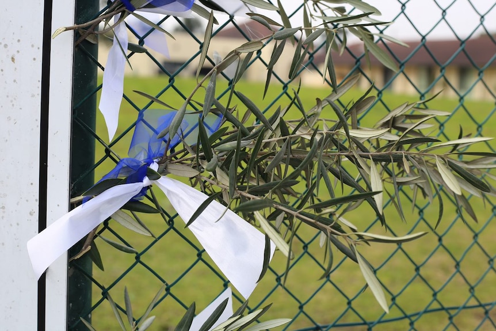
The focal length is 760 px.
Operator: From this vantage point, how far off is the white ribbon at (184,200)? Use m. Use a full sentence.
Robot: The camera is separated from the white ribbon at (184,200) by 0.866 meters.
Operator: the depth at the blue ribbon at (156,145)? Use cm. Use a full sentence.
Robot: The camera is separated from the blue ribbon at (156,145) by 88.6 centimeters.
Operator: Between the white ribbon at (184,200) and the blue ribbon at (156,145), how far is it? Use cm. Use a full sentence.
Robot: The direct distance between the blue ribbon at (156,145) and the white ribbon at (184,200) works out to 7.5 centimeters.
